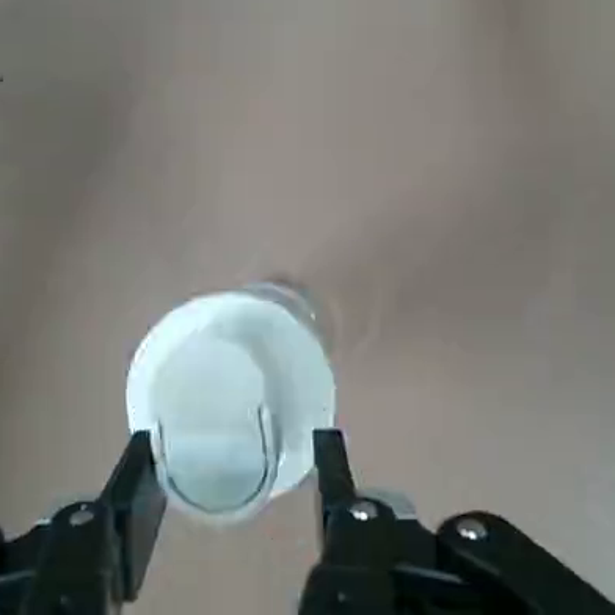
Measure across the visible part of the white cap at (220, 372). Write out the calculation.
Actual size ≈ 5.8 cm
Opposite edges: (183, 304), (285, 492)
Apparent size = √((285 - 183)² + (492 - 304)²) = 214 px
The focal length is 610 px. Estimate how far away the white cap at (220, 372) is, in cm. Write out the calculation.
Depth = focal length × actual size / apparent size = 610 × 5.8 / 214 = 16.5 cm
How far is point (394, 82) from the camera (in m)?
0.397
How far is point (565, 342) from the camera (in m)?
0.388
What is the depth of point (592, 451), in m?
0.386
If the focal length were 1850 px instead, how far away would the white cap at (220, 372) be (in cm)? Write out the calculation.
Depth = focal length × actual size / apparent size = 1850 × 5.8 / 214 = 50.1 cm
